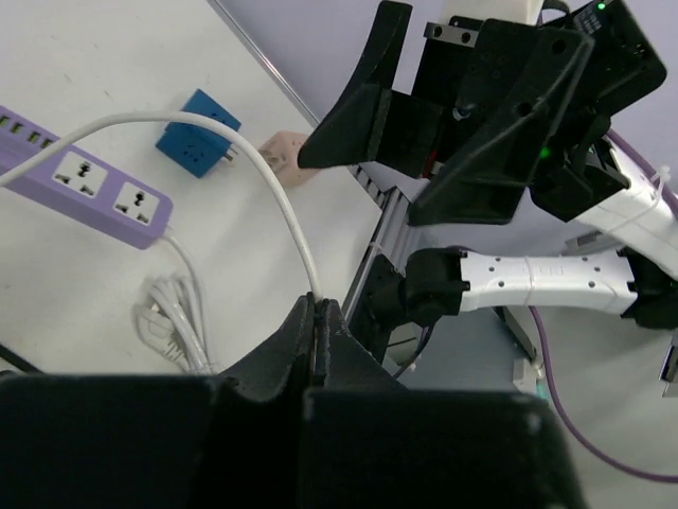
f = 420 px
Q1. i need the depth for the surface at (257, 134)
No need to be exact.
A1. approximately 58cm

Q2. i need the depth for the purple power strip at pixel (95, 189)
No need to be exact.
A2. approximately 35cm

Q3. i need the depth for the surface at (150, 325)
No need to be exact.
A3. approximately 38cm

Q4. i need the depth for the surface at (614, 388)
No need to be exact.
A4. approximately 112cm

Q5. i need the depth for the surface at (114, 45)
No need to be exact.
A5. approximately 46cm

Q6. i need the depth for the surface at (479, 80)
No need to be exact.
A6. approximately 24cm

